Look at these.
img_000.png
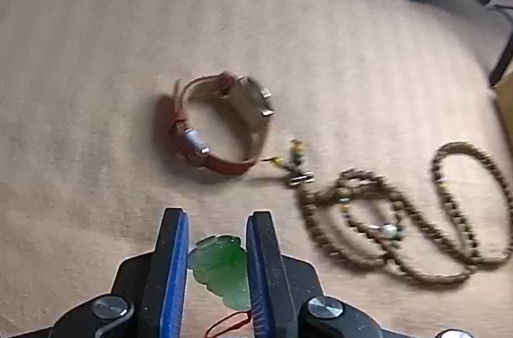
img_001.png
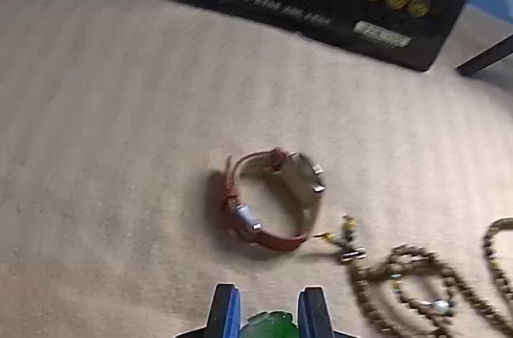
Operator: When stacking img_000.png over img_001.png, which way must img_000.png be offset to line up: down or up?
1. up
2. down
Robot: 2
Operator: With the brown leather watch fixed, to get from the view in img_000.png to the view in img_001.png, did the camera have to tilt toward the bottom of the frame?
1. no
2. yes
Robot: 1
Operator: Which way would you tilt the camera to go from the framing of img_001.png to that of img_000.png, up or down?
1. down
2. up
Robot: 1
